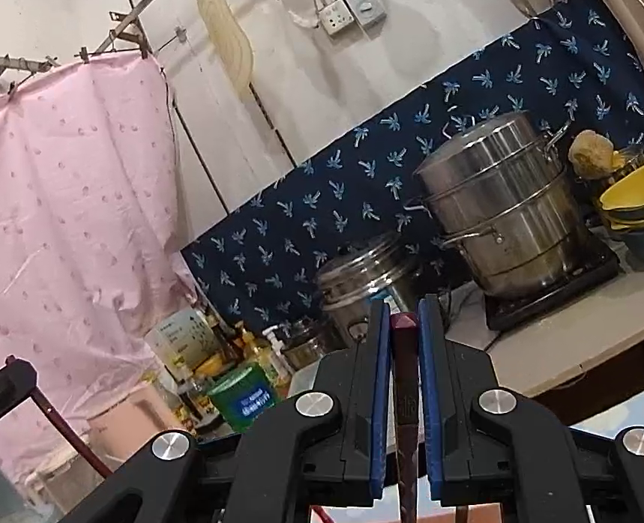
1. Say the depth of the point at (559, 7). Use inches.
36.7
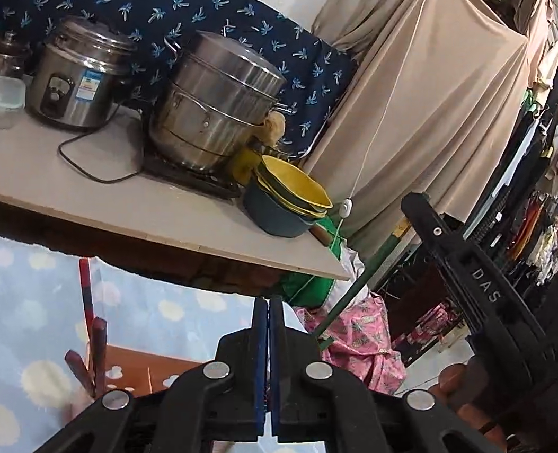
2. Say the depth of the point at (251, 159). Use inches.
39.1
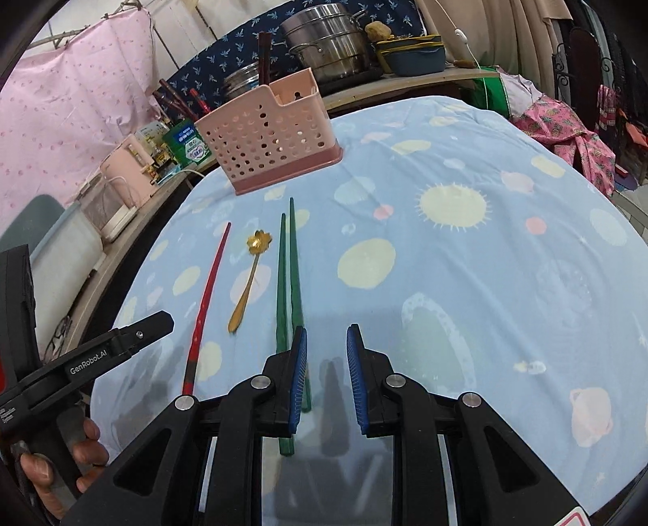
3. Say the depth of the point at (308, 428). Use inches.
4.8
